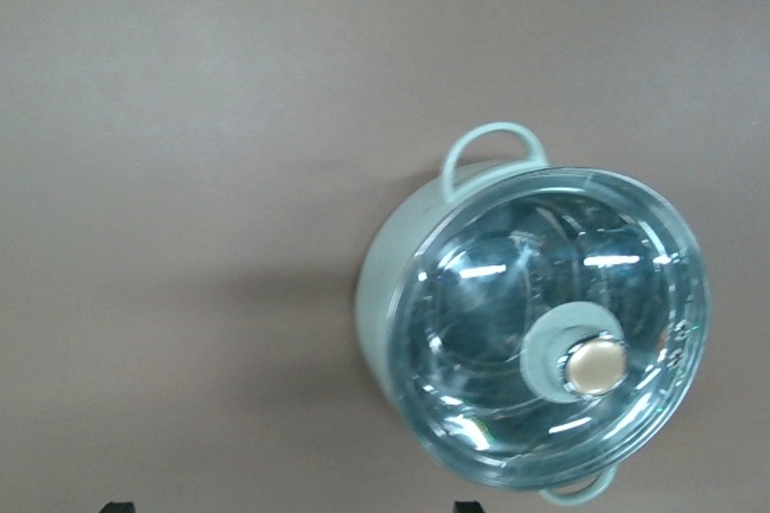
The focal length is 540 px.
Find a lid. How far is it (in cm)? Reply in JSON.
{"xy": [549, 324], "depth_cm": 34.1}
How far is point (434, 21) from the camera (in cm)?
44.3
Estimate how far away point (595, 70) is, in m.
0.466
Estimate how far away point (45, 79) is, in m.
0.422
